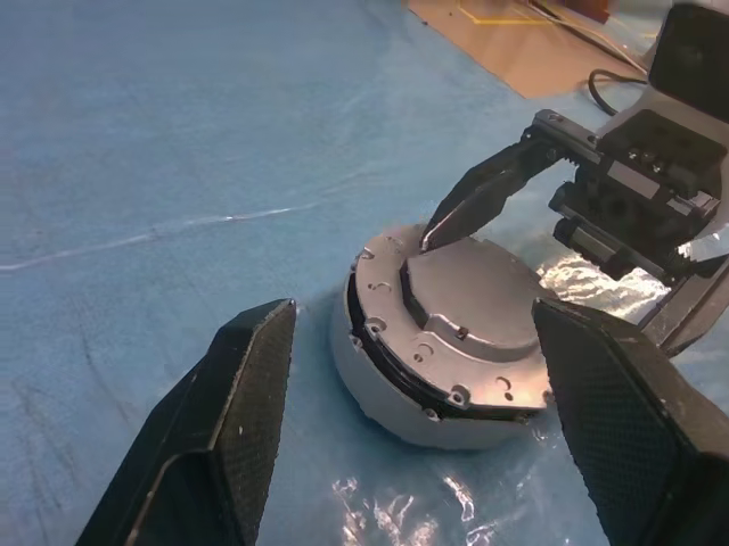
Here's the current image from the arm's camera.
Q1. I'm checking: pixel (x=553, y=494) further than 300 mm from the camera?
A) No
B) Yes
A1. A

Q2. From the camera, how far is pixel (x=50, y=284)?
A) 541 mm
B) 300 mm
C) 92 mm
D) 166 mm
A2. D

Q3. Tell me how far into the scene pixel (x=15, y=125) sits, measured from the camera.
A) 307 mm
B) 439 mm
C) 215 mm
D) 150 mm
A3. C

Q4. Give the 3D distance separating pixel (x=553, y=494) and pixel (x=359, y=328).
A) 201 mm
B) 102 mm
A4. B

